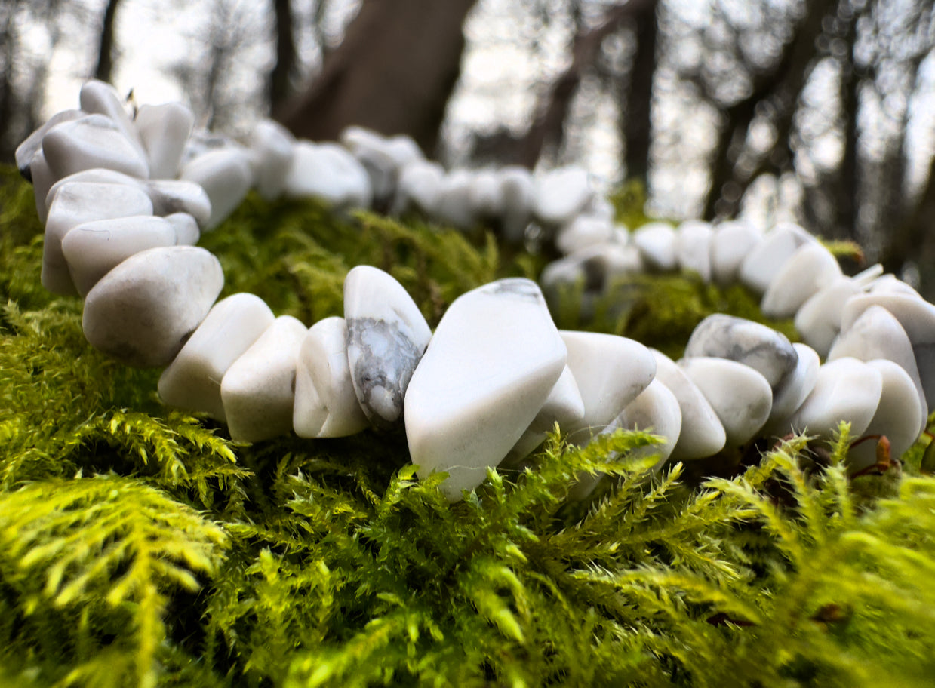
* **length (the gray veined stone at column 382, row 342):** 1 centimeter
